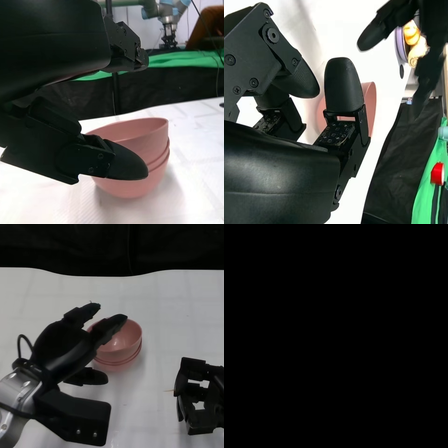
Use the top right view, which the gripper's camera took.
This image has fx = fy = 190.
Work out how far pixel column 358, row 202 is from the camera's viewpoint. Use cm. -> Approximately 49.9 centimetres
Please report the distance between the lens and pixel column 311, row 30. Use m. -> Approximately 0.348 metres
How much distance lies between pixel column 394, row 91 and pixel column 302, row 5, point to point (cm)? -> Approximately 49.3 centimetres
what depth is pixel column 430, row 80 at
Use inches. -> Approximately 9.5 inches
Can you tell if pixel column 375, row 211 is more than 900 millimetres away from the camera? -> No
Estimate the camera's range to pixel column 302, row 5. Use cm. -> Approximately 32.6 centimetres
